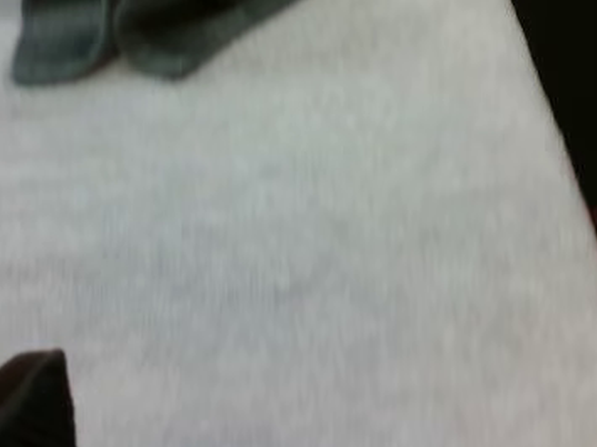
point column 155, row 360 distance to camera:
0.446 m
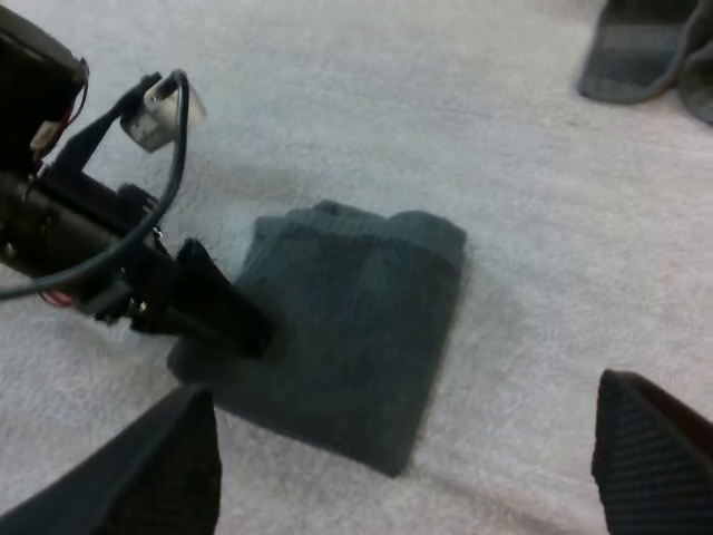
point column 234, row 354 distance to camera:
0.416 m
